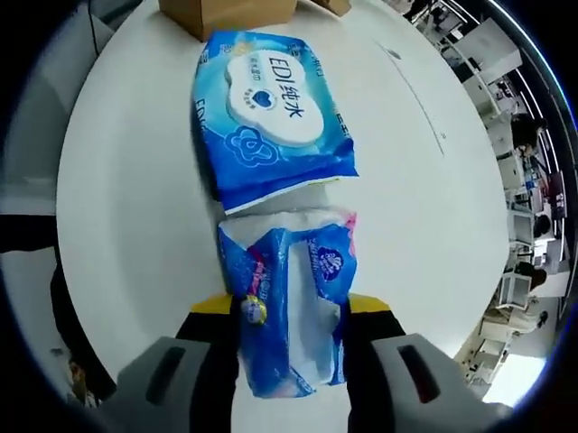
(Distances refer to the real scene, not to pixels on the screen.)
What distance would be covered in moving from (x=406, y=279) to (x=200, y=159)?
249mm

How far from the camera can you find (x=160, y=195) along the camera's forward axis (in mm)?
134

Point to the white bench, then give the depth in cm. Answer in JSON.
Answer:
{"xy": [424, 207], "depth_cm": 20.1}

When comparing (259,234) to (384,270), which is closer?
(259,234)

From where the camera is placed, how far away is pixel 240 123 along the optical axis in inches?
4.44

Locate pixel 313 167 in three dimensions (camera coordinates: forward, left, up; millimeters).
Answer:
(120, -16, 30)

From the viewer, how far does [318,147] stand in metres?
0.131

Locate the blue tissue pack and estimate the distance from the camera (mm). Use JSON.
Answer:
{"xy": [289, 316], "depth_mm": 92}

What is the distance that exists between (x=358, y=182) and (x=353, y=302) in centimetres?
12.1

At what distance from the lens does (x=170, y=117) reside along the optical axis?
141 mm

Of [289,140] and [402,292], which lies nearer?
[289,140]

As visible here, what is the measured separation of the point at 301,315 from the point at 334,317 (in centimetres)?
2.0

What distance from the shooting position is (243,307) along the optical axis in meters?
0.094

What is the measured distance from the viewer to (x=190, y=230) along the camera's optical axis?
13.8 centimetres

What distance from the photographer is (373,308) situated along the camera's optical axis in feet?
0.273

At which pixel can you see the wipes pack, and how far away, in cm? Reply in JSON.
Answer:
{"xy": [271, 113], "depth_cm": 11.9}

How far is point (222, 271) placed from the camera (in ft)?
0.460

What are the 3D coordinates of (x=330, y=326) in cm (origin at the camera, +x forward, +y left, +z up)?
(9.4, -2.4, -6.5)

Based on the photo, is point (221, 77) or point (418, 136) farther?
point (418, 136)
